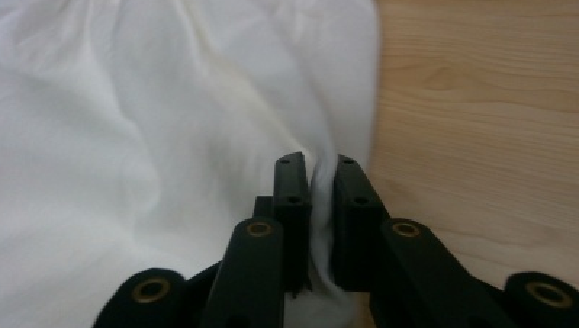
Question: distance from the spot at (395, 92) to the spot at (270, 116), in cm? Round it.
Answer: 6 centimetres

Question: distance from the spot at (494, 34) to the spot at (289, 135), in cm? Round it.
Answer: 11 centimetres

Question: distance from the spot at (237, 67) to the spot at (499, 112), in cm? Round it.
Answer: 12 centimetres

